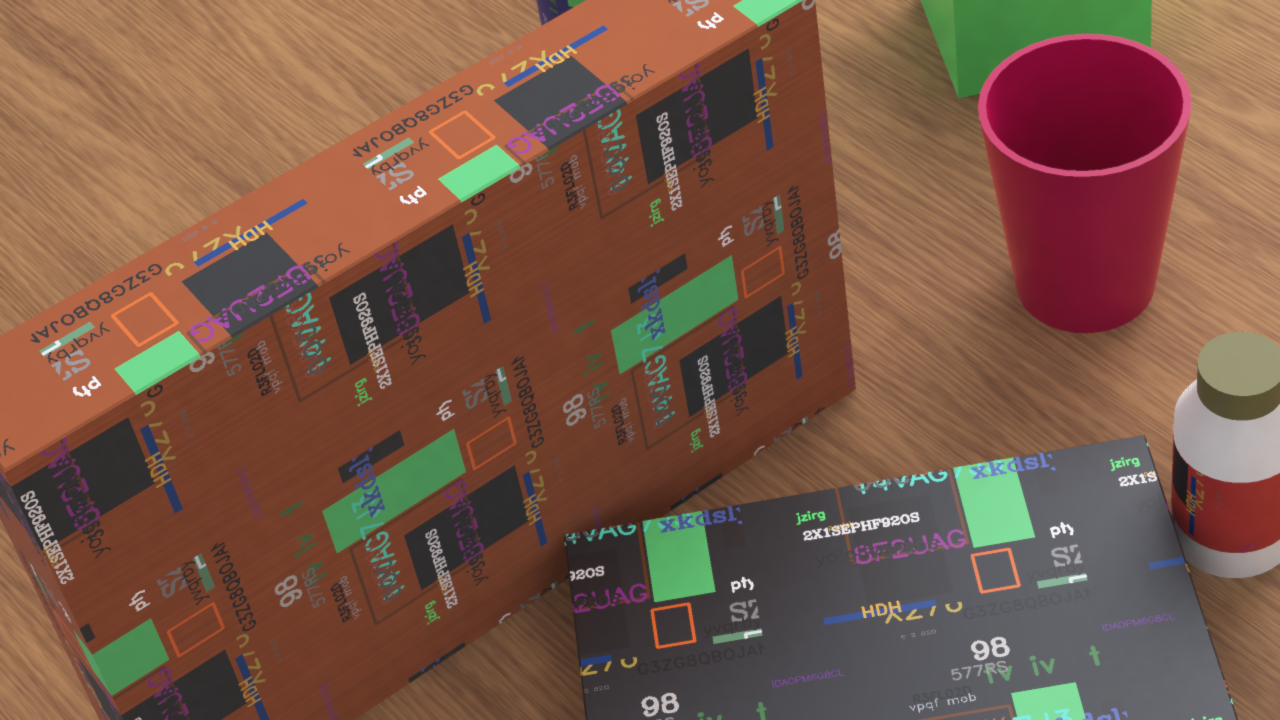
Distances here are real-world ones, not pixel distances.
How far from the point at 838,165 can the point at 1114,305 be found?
154mm

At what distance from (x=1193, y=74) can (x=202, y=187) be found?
17.45 inches

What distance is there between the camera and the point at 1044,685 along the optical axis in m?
0.907

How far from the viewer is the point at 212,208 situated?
1.169 m

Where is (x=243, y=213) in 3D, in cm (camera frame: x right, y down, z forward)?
(-13.0, -4.8, 85.8)

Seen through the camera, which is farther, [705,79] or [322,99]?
[322,99]

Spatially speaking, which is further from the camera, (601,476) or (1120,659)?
(601,476)

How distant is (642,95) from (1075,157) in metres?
0.256

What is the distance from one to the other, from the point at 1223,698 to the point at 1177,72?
0.822 feet

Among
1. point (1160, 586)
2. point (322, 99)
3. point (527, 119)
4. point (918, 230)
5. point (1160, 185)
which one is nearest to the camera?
point (527, 119)

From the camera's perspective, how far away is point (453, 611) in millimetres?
968

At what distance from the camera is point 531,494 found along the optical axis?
3.140ft

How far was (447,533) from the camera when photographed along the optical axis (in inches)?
37.02

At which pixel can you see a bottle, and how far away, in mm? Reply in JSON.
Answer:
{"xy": [1229, 458], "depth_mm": 914}

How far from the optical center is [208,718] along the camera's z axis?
0.918m

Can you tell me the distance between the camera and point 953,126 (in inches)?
44.96

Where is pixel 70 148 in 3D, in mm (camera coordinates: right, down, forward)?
(-263, -98, 1209)

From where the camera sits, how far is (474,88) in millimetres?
885
